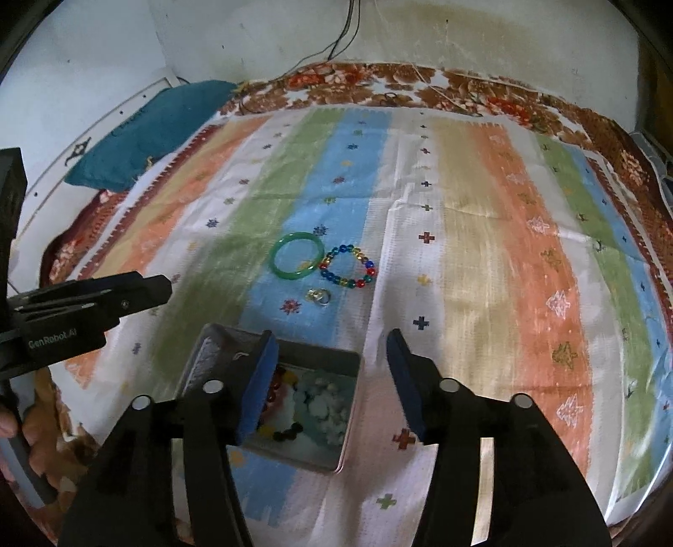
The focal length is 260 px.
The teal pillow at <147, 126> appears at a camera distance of 0.57 m.
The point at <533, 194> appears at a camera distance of 0.35 m.
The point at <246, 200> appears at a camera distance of 0.42 m.
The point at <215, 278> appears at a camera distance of 0.32 m.
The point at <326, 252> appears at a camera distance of 0.33 m.
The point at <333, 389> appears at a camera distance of 0.22 m.
